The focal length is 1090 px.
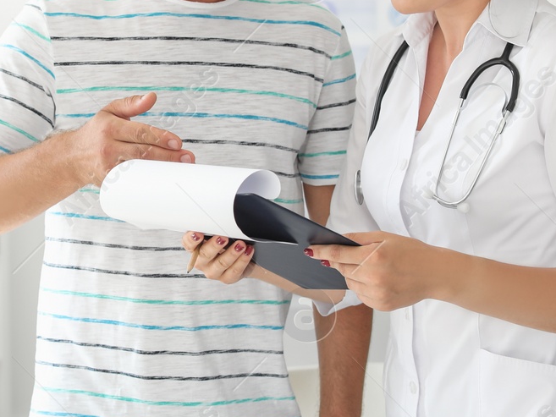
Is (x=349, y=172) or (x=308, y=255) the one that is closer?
(x=308, y=255)

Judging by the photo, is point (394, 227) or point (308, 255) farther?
point (394, 227)

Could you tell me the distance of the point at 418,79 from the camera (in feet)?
4.97

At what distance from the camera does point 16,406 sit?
4.67 metres

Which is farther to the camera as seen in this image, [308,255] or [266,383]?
[266,383]

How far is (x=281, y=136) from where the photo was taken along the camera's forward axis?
1506 millimetres

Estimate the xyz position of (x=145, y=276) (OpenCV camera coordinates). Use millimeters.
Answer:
(-172, 89, 1416)

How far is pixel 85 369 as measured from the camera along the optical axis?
142 centimetres

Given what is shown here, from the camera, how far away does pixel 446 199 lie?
1.40 meters

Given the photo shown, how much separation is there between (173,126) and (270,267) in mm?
270

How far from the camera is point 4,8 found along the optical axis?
4.48 metres

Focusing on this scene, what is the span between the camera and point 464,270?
1.27 m

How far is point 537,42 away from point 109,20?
551mm

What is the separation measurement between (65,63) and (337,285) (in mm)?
478

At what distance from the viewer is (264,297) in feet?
4.84

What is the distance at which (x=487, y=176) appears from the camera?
137 cm

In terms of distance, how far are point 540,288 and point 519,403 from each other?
168mm

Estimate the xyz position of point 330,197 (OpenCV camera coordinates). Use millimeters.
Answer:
(75, -17, 1604)

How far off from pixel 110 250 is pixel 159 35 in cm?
30

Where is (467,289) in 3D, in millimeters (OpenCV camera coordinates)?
(213, 91, 1280)

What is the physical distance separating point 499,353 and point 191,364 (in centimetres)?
38
